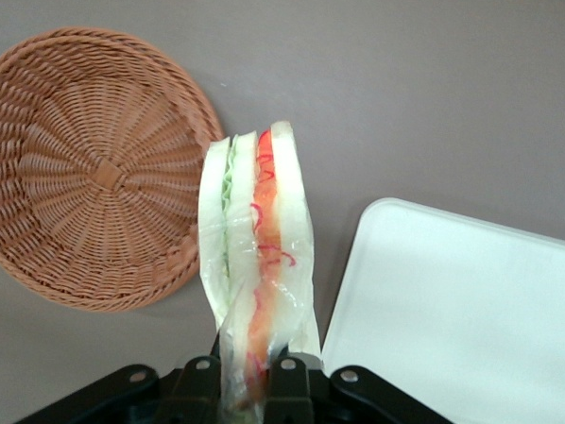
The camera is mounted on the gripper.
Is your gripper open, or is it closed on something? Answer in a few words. Closed on something
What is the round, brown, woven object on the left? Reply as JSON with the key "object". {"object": "wicker basket"}
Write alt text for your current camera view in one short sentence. A robot gripper holds a plastic-wrapped sandwich between a round wicker basket and a white tray on a grey surface.
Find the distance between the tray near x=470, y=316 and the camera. The camera is 43.6 centimetres from the tray near x=470, y=316.
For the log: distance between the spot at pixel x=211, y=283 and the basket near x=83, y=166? My estimate is 33.6 centimetres.
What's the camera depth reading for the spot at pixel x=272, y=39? 40.7 centimetres or so.
